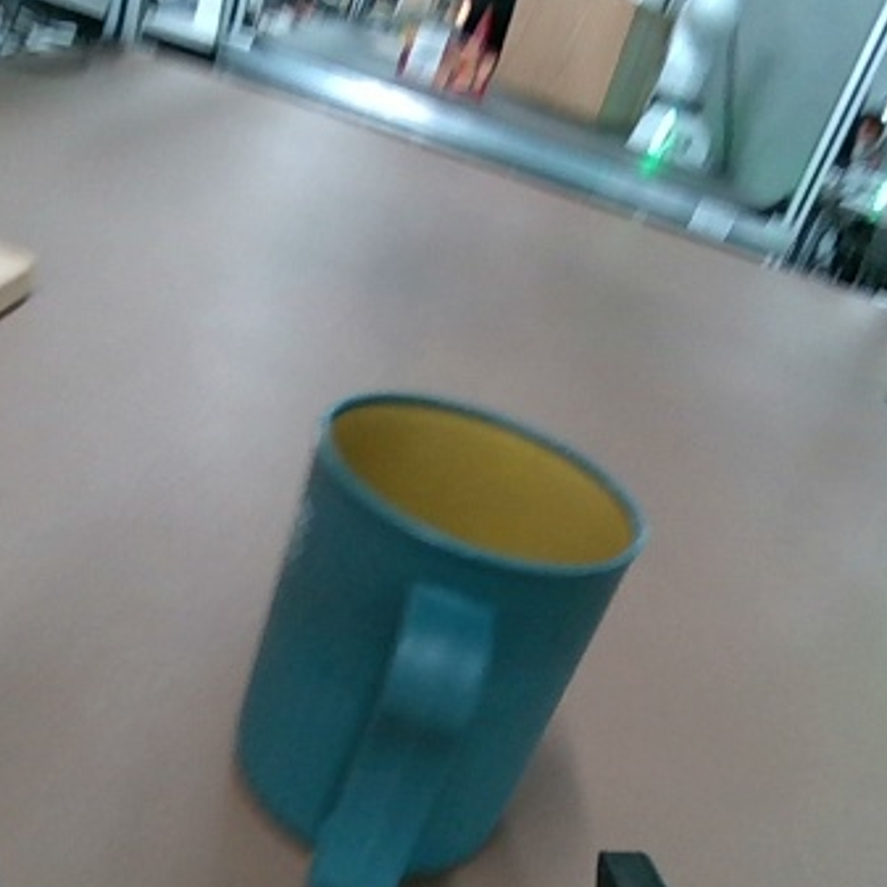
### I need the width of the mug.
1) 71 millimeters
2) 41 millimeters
1

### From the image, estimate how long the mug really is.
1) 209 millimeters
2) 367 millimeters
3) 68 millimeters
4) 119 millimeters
4

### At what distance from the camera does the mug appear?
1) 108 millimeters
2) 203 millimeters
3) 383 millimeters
2

